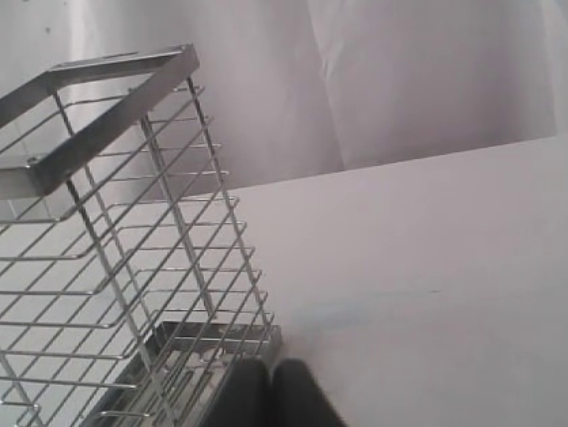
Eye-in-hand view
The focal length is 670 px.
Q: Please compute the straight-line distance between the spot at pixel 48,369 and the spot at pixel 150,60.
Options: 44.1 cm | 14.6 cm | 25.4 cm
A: 25.4 cm
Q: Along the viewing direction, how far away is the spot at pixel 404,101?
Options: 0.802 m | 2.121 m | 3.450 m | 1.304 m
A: 0.802 m
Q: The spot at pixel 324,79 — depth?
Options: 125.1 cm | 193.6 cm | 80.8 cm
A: 80.8 cm
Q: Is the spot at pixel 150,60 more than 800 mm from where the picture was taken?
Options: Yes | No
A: No
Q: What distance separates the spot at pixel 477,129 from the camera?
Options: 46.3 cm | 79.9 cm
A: 79.9 cm
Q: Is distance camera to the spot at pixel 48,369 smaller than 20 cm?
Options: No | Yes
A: No
